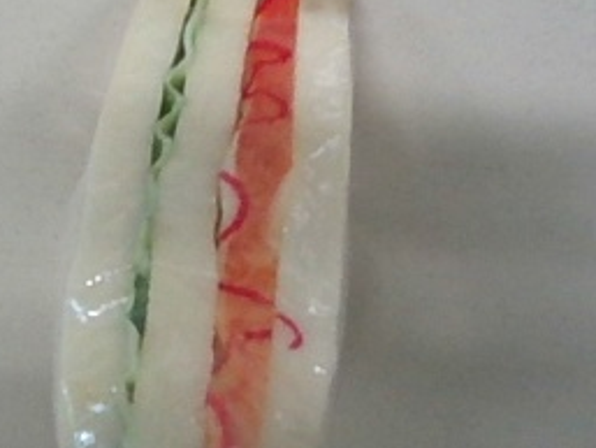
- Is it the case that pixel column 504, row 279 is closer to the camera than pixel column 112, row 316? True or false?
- False
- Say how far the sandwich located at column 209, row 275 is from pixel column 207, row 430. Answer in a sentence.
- The sandwich located at column 209, row 275 and pixel column 207, row 430 sit about 2.7 centimeters from each other.
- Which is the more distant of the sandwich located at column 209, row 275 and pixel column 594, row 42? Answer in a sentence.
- Looking at the sandwich located at column 209, row 275 and pixel column 594, row 42, the one further back is pixel column 594, row 42.
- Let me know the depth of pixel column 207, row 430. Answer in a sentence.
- The estimated depth of pixel column 207, row 430 from the camera is 15.2 centimeters.
